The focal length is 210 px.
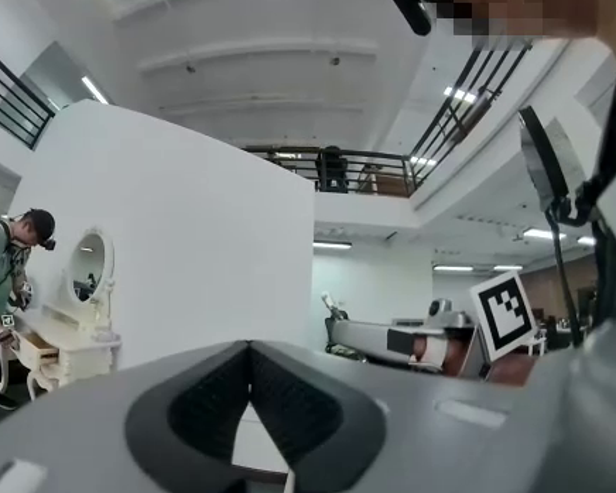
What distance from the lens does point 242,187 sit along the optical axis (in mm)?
1448

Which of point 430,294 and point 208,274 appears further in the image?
point 430,294

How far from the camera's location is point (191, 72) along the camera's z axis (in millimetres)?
3343

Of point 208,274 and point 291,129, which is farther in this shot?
point 291,129

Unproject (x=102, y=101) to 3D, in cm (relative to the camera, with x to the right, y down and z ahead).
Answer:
(-425.7, -331.0, 267.3)

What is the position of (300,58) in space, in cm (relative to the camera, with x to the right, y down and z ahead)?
(7.3, -407.2, 380.1)

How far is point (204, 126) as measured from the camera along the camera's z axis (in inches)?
203.57

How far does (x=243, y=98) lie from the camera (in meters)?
4.569

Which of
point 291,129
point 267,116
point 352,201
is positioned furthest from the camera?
point 291,129

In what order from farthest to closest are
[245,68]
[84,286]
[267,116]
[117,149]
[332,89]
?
[267,116]
[332,89]
[245,68]
[117,149]
[84,286]

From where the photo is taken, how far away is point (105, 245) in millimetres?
1148

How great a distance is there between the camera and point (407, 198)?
337.0 centimetres

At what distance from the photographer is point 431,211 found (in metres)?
2.901

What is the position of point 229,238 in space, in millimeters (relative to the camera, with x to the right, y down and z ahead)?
(-511, -56, 1335)

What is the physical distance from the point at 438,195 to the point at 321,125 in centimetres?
417.1

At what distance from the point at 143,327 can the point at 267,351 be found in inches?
60.41

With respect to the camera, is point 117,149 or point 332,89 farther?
point 332,89

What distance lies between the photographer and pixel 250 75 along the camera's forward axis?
13.260ft

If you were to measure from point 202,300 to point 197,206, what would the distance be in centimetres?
67.3

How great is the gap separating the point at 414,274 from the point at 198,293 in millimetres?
4308

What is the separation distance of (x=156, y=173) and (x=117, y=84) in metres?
4.262

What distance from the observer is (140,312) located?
3.667ft

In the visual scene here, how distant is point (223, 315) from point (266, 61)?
5.223 m
